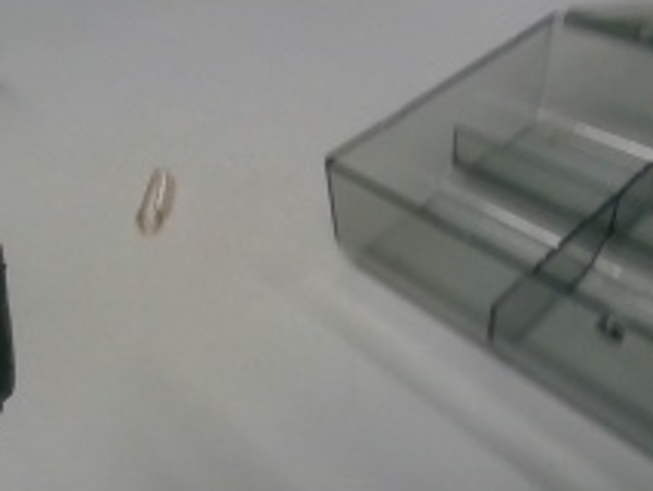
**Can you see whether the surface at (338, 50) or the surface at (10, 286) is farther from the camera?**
the surface at (338, 50)

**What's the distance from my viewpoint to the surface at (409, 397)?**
roughly 19.2cm

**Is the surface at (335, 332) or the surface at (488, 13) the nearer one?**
the surface at (335, 332)

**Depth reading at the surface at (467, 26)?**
roughly 35.5cm

